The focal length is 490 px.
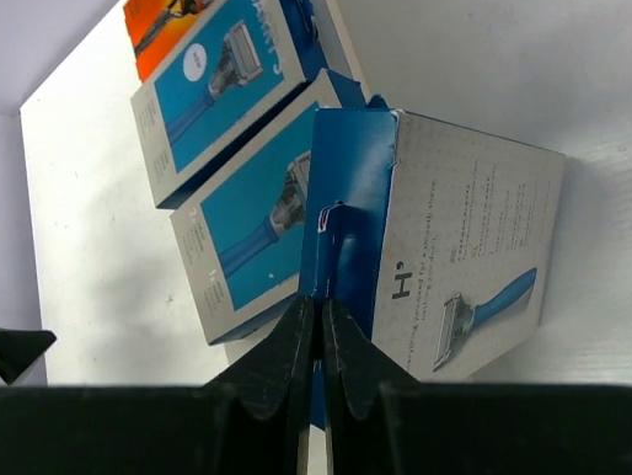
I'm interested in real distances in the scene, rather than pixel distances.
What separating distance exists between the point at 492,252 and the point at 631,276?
0.378ft

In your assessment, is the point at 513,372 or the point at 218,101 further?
the point at 218,101

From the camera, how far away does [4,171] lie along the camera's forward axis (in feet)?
2.87

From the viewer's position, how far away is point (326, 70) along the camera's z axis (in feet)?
0.99

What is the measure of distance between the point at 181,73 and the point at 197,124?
5.0cm

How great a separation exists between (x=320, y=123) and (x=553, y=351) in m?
0.23

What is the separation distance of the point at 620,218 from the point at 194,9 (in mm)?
342

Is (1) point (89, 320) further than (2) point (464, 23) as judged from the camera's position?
Yes

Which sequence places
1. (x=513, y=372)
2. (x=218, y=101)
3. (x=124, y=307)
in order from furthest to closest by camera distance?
(x=124, y=307), (x=218, y=101), (x=513, y=372)

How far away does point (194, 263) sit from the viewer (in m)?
0.38

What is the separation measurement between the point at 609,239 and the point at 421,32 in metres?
0.19

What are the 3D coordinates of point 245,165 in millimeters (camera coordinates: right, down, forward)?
(-49, -50, 336)

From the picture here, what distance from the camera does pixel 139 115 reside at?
16.80 inches

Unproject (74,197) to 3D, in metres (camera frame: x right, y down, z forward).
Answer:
(-0.369, -0.061, 0.738)

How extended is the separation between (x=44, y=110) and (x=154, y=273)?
0.43 meters

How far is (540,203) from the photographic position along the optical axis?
10.10 inches

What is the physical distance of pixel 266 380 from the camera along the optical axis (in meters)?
0.08

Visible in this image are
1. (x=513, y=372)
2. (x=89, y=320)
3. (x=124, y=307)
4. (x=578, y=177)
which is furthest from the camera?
(x=89, y=320)

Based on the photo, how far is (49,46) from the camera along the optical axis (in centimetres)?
74.2

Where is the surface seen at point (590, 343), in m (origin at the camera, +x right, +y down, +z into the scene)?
(0.162, 0.063, 0.283)

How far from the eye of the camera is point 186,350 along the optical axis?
550mm

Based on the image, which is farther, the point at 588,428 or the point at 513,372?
the point at 513,372

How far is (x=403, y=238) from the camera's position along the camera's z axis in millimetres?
152
